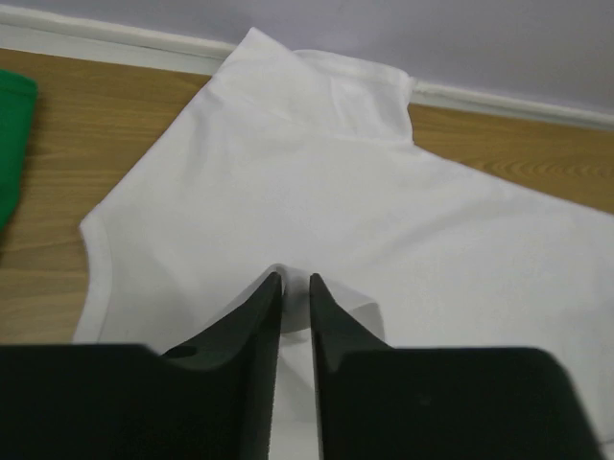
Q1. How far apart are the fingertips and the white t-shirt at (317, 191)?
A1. From the end effector fingertips to the white t-shirt at (317, 191) it is 0.166 m.

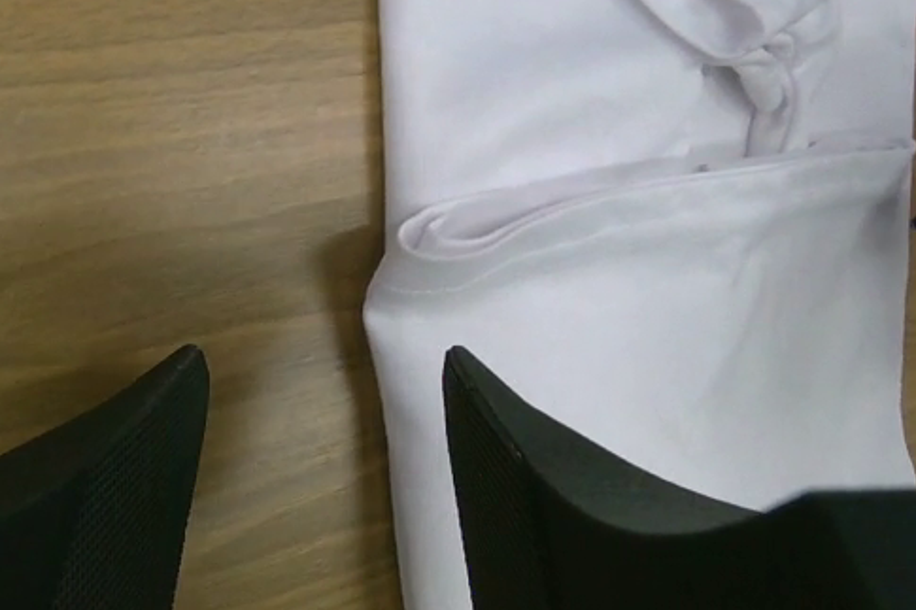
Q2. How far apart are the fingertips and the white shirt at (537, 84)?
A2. From the end effector fingertips to the white shirt at (537, 84) it is 0.105 m.

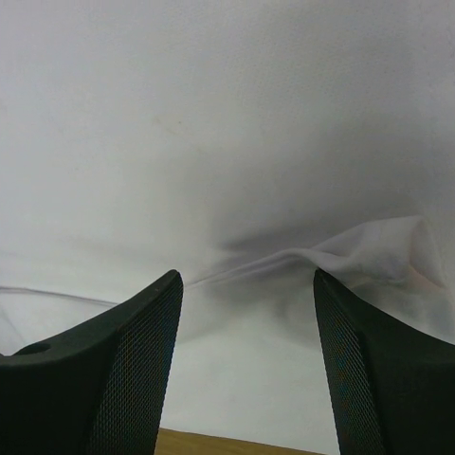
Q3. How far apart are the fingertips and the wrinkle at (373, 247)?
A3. From the end effector fingertips to the wrinkle at (373, 247) it is 0.050 m.

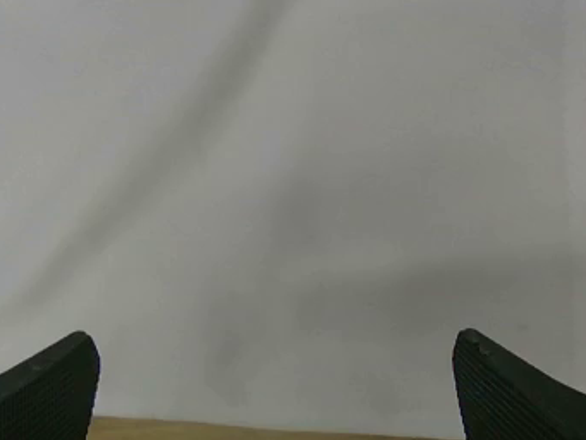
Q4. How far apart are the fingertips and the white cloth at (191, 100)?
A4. From the end effector fingertips to the white cloth at (191, 100) it is 0.123 m.

